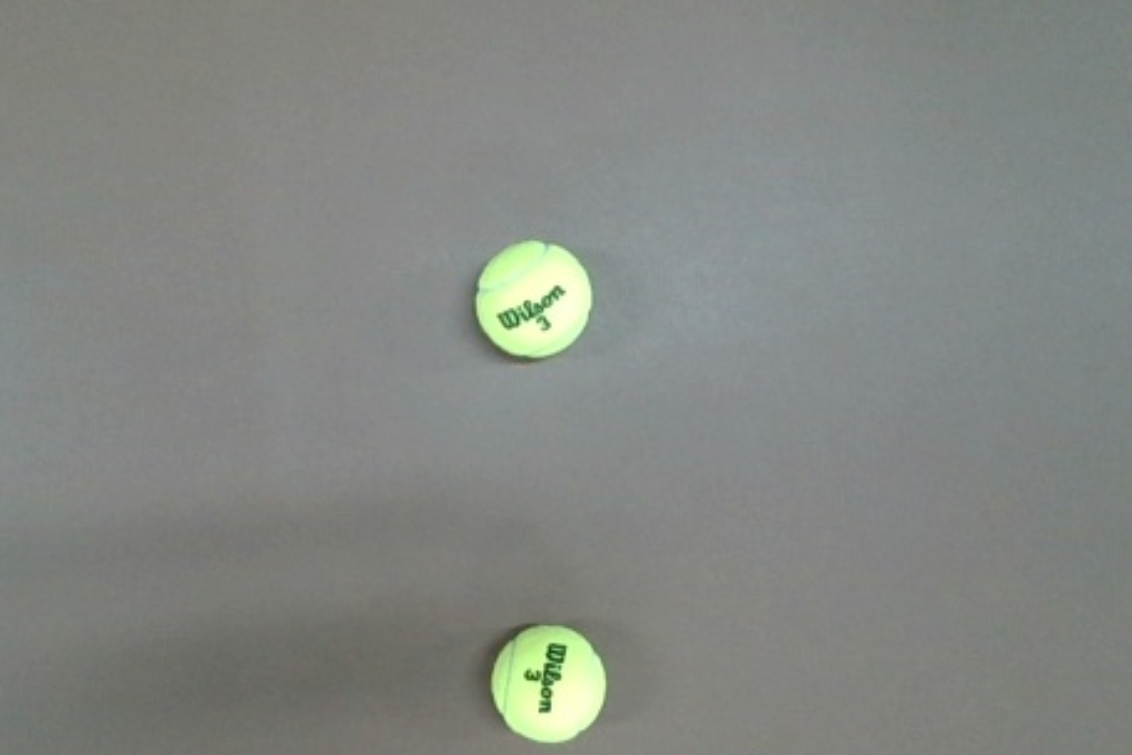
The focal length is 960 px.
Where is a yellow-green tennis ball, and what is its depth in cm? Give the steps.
Pixel: (534, 294)
Opposite edges: (534, 242), (534, 358)
Apparent span = 358 - 242 = 116 px
Real span: about 6.7 cm
Distance = focal length * real span / apparent span = 960 * 6.7 / 116 = 55.4 cm
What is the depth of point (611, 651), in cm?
61.6
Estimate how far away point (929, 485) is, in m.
0.609
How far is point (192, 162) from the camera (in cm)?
60.0
